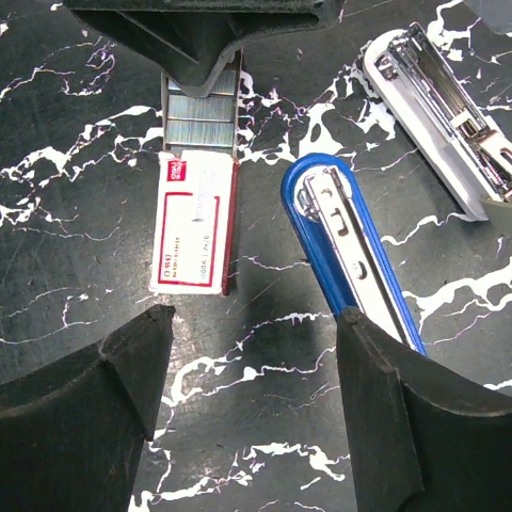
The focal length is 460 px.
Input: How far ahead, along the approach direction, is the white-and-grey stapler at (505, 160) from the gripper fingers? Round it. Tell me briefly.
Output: Roughly 7 cm.
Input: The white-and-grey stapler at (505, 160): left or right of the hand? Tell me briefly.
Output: Right.
